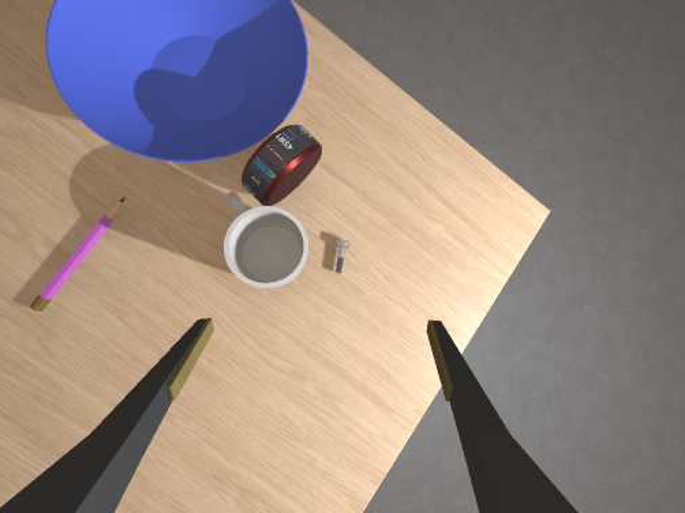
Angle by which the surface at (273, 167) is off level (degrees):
21°
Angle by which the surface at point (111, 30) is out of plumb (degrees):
53°
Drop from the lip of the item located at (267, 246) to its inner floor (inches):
3 inches
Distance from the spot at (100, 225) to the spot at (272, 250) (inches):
7 inches
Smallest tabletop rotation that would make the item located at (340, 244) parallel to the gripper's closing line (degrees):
83°
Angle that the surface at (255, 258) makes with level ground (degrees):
0°
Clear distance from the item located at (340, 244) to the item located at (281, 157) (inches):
3 inches
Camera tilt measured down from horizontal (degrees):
81°
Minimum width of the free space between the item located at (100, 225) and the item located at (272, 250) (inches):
4 inches
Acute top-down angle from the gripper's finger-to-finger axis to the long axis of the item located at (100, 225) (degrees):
59°
